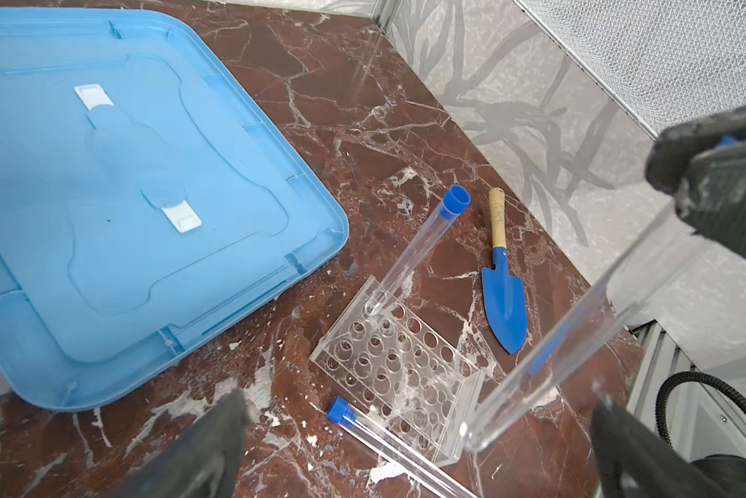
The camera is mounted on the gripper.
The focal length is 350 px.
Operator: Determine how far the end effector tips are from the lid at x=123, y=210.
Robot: 29.8 cm.
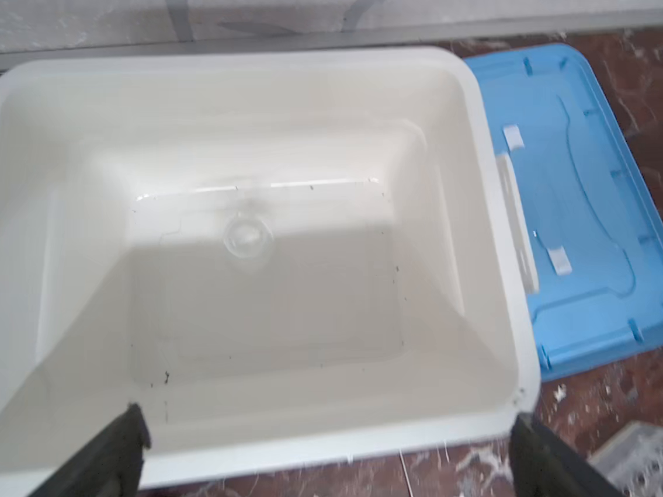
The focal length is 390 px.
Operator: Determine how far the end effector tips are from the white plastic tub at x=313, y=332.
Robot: 29.7 cm.
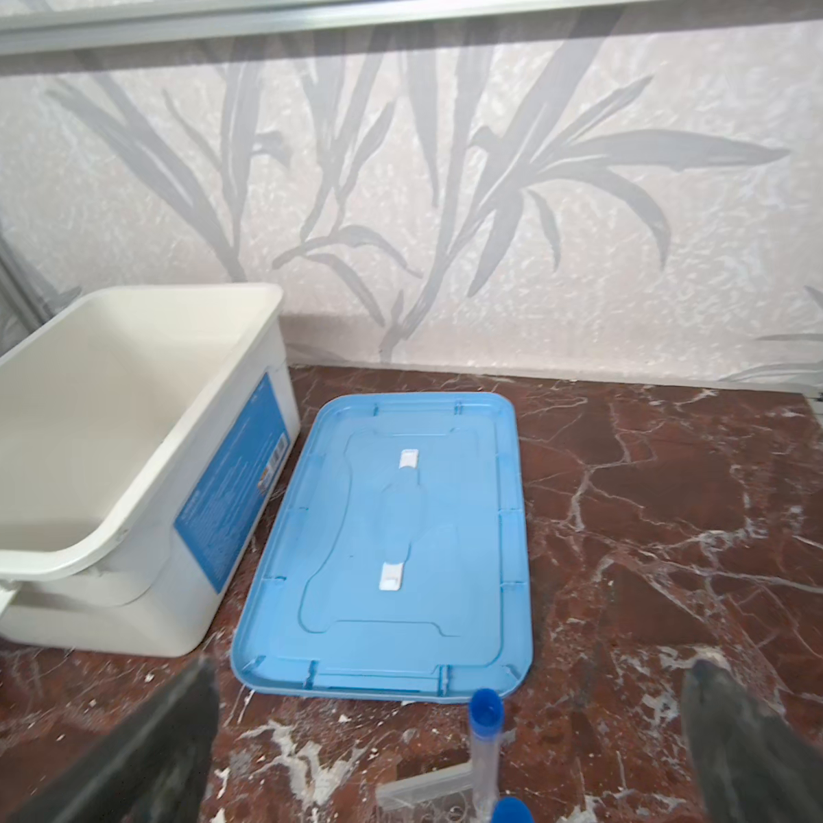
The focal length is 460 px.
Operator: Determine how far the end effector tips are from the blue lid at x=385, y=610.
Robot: 33.4 cm.
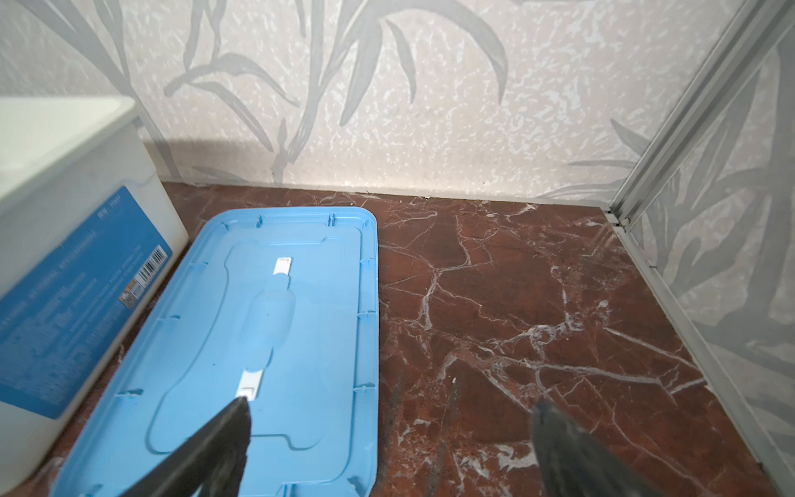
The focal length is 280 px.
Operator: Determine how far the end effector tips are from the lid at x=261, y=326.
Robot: 25.5 cm.
